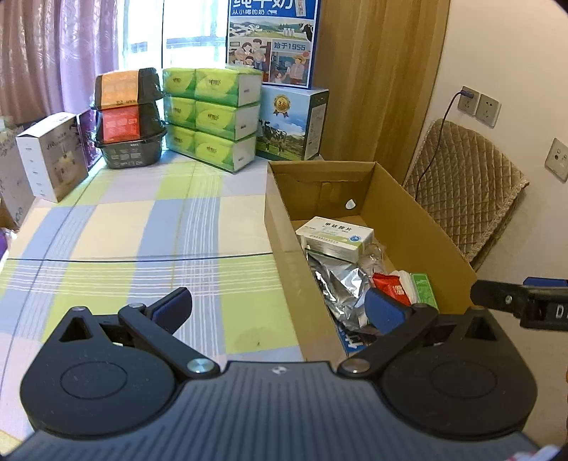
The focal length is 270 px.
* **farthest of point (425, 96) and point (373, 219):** point (425, 96)
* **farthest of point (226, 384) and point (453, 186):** point (453, 186)
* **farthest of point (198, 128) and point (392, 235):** point (198, 128)
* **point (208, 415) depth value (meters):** 0.043
